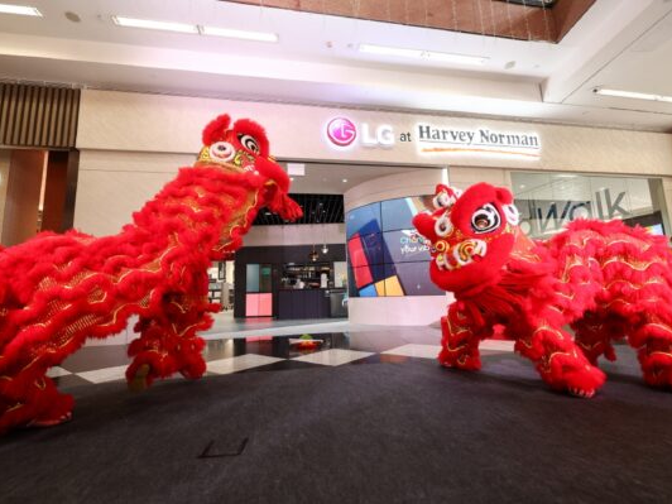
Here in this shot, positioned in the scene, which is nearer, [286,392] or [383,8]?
[286,392]

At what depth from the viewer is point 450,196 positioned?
135 centimetres

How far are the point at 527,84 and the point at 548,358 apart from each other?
4387 mm

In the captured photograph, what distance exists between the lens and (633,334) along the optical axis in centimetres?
122

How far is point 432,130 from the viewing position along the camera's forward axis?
4.11 metres

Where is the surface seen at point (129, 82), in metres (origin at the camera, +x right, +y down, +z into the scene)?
(-2.38, -1.95, 3.32)

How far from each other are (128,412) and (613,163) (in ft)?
21.4

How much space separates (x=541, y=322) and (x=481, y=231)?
0.41 meters

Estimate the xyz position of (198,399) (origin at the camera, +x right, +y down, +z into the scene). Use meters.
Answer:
(-0.55, 0.59, 1.15)

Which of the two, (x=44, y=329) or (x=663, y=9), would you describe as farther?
(x=663, y=9)

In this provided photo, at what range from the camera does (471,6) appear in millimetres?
3143

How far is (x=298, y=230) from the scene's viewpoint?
9.03m

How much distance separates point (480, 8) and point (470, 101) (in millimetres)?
1015

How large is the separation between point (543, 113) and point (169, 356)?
541cm

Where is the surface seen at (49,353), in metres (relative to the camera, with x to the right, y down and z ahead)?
(-0.84, 0.30, 0.84)

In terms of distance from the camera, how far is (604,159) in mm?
4548

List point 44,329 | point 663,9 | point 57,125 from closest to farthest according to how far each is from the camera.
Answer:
1. point 44,329
2. point 663,9
3. point 57,125

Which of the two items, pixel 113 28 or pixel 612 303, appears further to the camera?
pixel 113 28

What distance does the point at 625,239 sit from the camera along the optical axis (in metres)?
1.28

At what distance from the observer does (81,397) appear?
1219 millimetres

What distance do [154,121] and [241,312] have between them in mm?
5990

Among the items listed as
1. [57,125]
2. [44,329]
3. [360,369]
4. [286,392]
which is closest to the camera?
[44,329]

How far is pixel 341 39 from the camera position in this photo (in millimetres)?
3187
